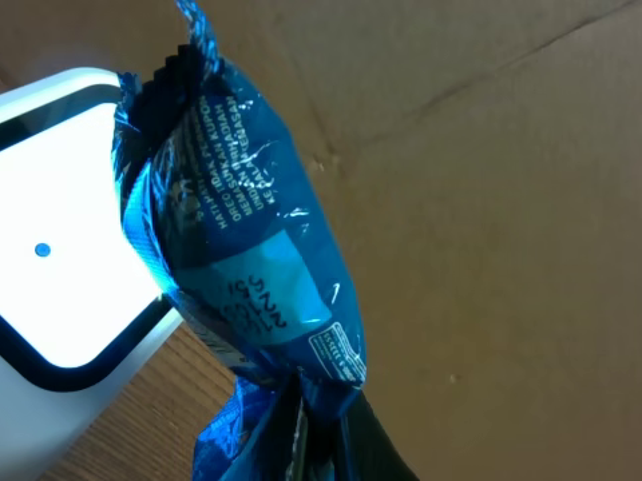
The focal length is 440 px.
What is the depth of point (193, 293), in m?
0.08
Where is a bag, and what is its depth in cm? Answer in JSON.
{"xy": [226, 231], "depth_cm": 7.3}
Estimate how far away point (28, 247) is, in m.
0.12
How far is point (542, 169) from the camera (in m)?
0.23
